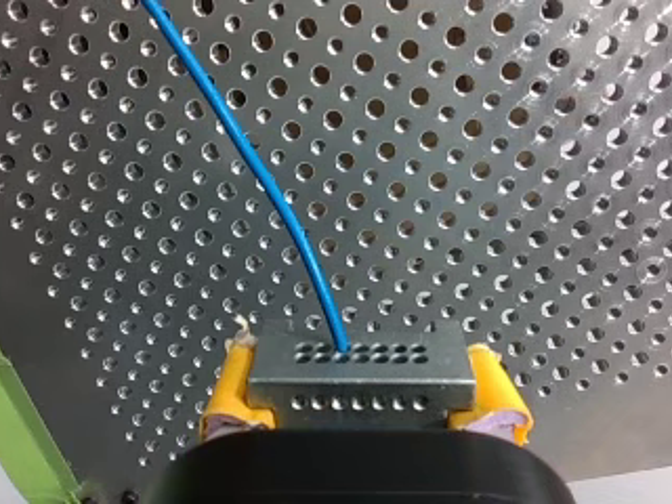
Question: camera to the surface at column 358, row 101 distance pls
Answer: 11.2in

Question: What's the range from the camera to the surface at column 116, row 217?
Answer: 12.7in

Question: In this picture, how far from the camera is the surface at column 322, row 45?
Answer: 10.9in

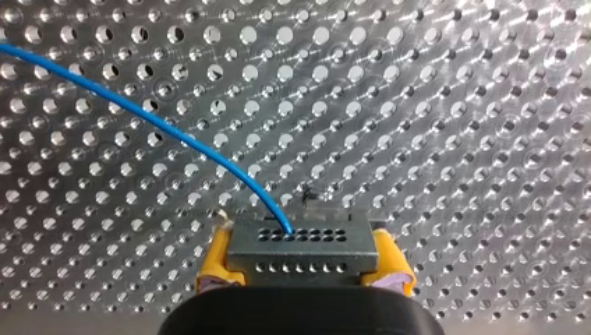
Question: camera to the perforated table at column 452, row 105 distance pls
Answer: 9.6in

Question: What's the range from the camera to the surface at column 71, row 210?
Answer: 11.0in

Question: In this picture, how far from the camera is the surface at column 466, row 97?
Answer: 9.5in

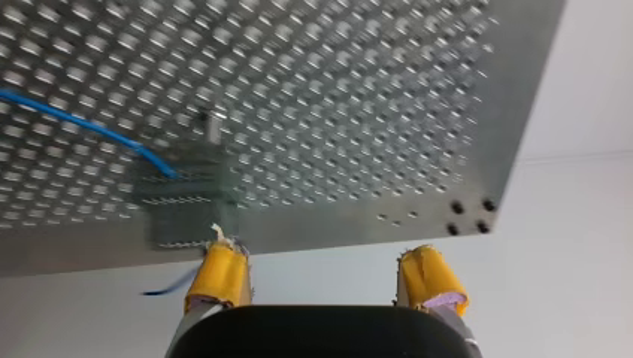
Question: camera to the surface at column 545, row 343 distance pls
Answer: 23.0in

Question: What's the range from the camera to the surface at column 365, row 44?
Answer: 12.1in

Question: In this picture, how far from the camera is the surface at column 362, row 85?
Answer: 12.9in

